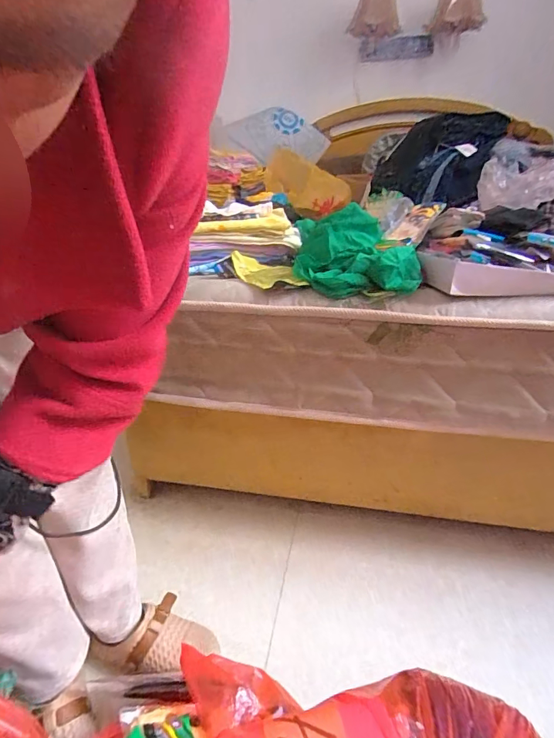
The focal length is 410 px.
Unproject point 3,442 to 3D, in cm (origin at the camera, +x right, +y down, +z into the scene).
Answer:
(-21.7, 5.8, 32.7)

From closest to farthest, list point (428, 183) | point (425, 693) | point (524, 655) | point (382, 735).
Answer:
point (382, 735)
point (425, 693)
point (524, 655)
point (428, 183)

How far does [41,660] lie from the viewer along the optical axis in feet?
1.880

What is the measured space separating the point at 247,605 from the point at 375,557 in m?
0.301

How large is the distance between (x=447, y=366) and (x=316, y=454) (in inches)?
15.40

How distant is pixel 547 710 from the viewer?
634mm

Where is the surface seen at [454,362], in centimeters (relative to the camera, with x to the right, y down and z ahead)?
(28.8, -1.0, 67.1)

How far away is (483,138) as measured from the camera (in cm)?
142.7

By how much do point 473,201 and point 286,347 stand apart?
105.5 centimetres

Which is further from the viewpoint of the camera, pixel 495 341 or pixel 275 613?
pixel 275 613

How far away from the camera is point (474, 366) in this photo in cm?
66.9

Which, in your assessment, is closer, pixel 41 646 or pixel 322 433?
pixel 41 646

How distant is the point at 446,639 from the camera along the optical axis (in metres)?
0.728

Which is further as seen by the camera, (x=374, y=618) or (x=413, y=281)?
(x=374, y=618)

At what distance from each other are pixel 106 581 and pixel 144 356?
49.4 cm

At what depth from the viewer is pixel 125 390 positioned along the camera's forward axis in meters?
0.337

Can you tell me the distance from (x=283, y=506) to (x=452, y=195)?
115.1 centimetres

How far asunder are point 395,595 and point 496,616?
0.182 metres

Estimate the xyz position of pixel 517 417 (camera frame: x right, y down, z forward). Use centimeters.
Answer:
(39.4, 8.0, 67.6)

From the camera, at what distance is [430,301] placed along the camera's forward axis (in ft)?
2.168

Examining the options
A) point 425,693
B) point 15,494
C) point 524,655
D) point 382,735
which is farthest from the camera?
point 524,655

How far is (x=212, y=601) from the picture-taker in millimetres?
810

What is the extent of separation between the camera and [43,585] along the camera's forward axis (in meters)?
0.568
